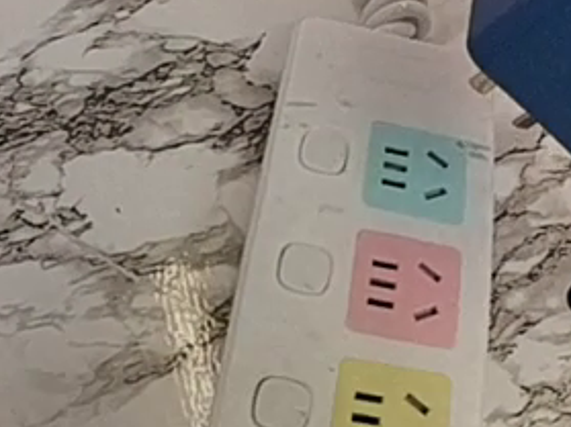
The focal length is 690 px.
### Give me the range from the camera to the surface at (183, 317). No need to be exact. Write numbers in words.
Twenty-two centimetres

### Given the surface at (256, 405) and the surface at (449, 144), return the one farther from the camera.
The surface at (449, 144)

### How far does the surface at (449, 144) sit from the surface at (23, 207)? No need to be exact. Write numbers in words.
Fifteen centimetres

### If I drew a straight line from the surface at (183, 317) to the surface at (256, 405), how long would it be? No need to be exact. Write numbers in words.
Five centimetres

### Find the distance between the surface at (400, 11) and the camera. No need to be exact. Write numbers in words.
Twenty-six centimetres

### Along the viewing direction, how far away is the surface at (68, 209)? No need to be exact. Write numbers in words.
Twenty-four centimetres

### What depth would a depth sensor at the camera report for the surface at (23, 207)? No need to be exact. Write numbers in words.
Twenty-three centimetres

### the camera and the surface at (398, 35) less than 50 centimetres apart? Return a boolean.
True

